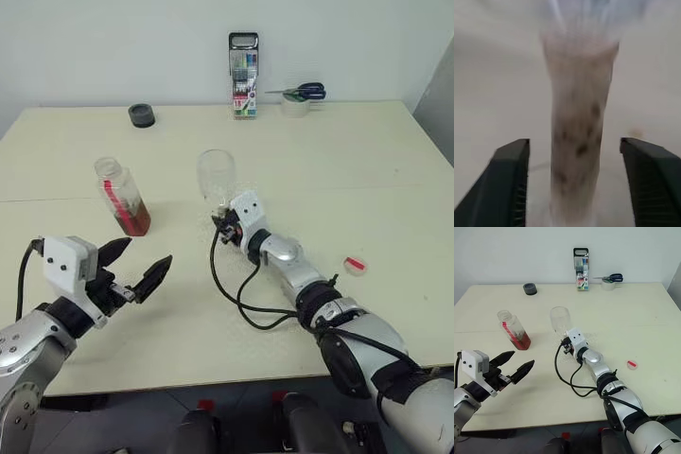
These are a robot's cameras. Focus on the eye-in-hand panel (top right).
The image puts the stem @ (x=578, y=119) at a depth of 0.09 meters.
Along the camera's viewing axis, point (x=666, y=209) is 0.07 meters out.
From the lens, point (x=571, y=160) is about 0.09 meters away.
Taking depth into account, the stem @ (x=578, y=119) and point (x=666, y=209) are 0.03 meters apart.
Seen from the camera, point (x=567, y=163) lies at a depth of 0.09 meters.
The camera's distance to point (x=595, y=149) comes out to 0.09 meters.
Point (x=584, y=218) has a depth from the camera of 0.10 meters.
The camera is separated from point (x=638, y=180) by 0.08 meters.
